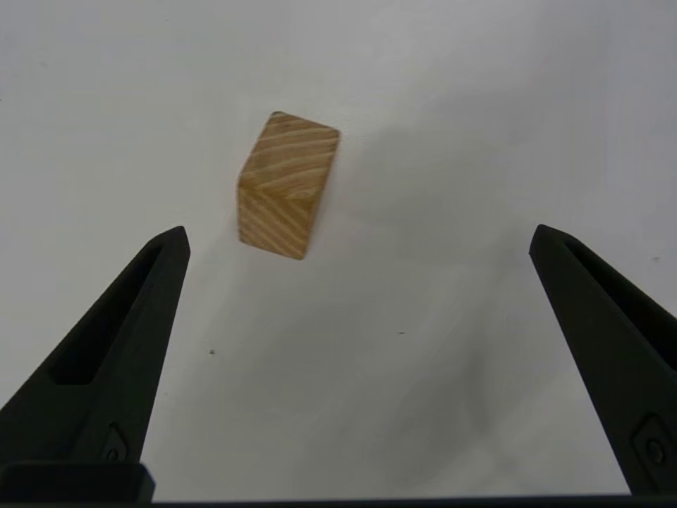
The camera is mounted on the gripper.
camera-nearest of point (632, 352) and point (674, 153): Point (632, 352)
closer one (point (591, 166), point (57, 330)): Point (591, 166)
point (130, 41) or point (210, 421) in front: Point (130, 41)
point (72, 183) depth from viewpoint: 16.8 cm
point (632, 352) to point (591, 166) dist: 9.3 cm
